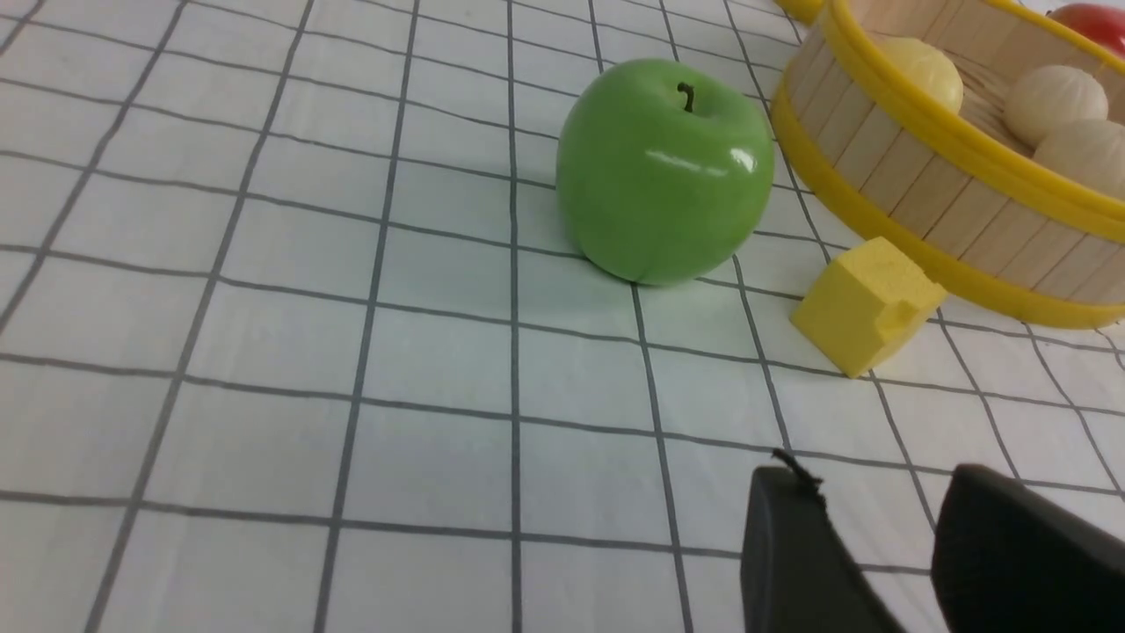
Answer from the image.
Suppose a detector swapped the horizontal pixel positions of the green apple and the yellow bun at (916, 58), with x growing rightward. Would the x-value it gives the yellow bun be too small or too large?
Too small
Which way does the yellow bun travel if it's shoved outward, away from the photo's middle, right or left?
Right
If the picture were rotated 90 degrees to the left, would the yellow cube at (873, 300) sit above or below the green apple?
Above
Scanning this photo from bottom to top, which of the yellow bun or the yellow cube at (873, 300) do you reach last?
The yellow bun
If a scanner read this picture from top to bottom, which of the yellow bun or the yellow cube at (873, 300) would get scanned last?
The yellow cube
